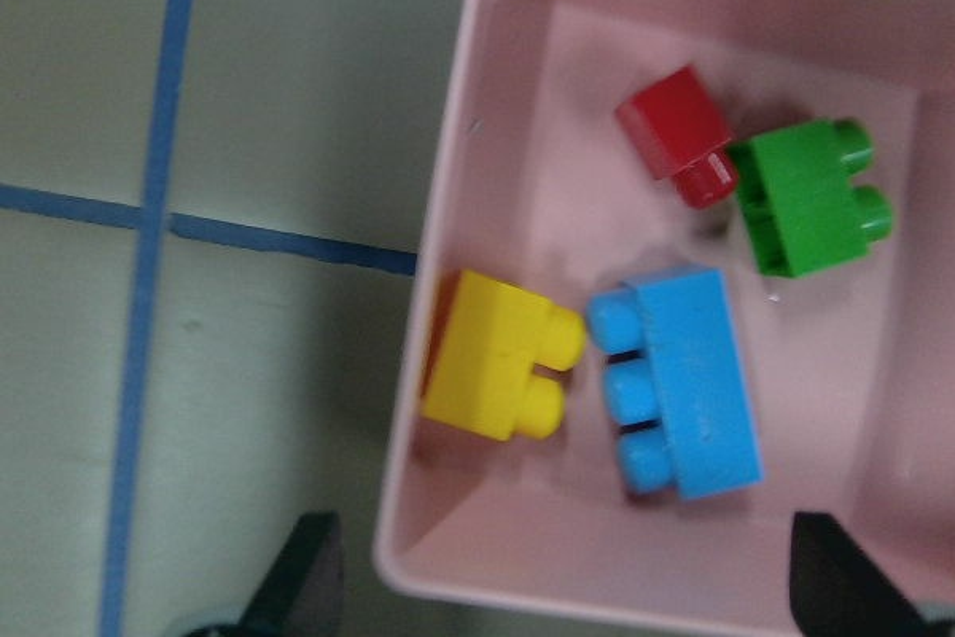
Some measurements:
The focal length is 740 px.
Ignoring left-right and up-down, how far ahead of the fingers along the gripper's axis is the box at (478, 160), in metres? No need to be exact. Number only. 0.18
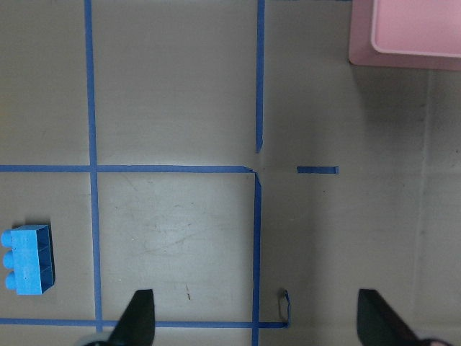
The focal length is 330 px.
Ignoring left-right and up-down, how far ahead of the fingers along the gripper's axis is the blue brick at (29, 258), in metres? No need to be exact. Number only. 0.30
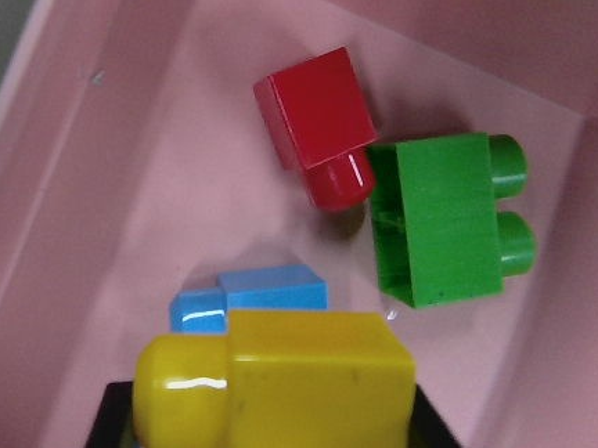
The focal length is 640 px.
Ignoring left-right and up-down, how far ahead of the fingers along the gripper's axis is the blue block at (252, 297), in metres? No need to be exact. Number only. 0.08
